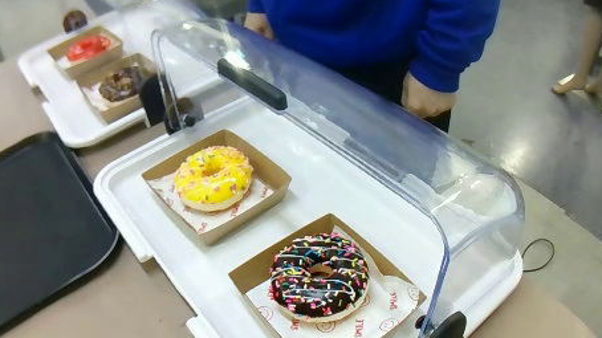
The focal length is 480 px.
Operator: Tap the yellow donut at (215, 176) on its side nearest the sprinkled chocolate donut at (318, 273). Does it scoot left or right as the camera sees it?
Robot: left
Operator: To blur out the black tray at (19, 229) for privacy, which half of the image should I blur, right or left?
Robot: left
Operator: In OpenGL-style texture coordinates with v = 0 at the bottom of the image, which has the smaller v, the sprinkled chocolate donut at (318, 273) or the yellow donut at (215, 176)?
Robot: the sprinkled chocolate donut
